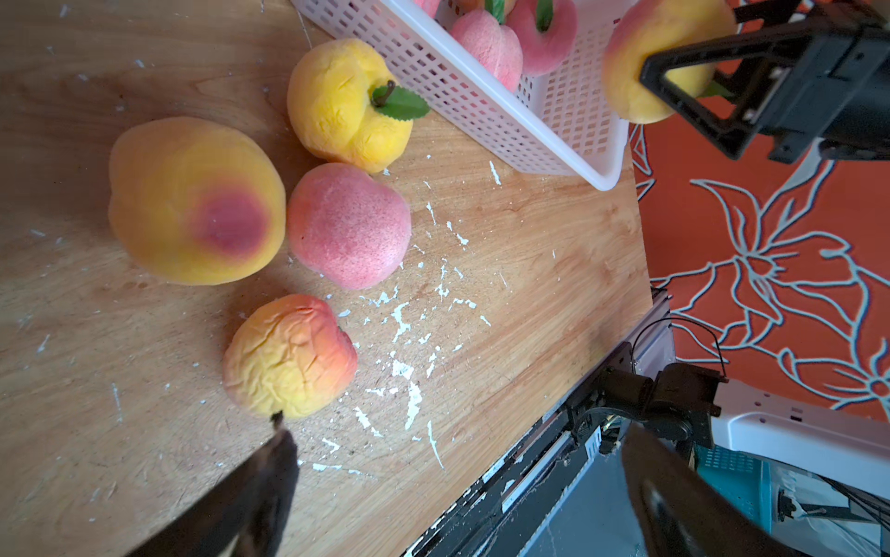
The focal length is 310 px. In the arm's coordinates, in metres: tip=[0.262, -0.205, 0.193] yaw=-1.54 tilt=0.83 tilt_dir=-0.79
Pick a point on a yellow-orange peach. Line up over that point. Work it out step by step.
Yellow-orange peach: pixel (645, 61)
Where the gripper would land: (333, 372)
Error right in the picture ≈ 0.173 m
Error up in the picture ≈ 0.189 m
Picture right, in the arm's axes = (cos(yaw), sin(yaw)) = (cos(-1.54), sin(-1.54)) = (0.031, -1.000)
Picture up, in the arm's axes = (-sin(yaw), cos(yaw)) = (1.000, 0.031)
Move = error right × picture right + error up × picture up = 0.173 × (0.031, -1.000) + 0.189 × (1.000, 0.031) = (0.194, -0.167) m
Target = tip + move = (0.262, -0.205) + (0.194, -0.167) = (0.456, -0.372) m
Length of the move = √(0.194² + (-0.167)²) = 0.256 m
Lined up before moving (within 0.02 m)? 0.256 ≥ 0.02, so no
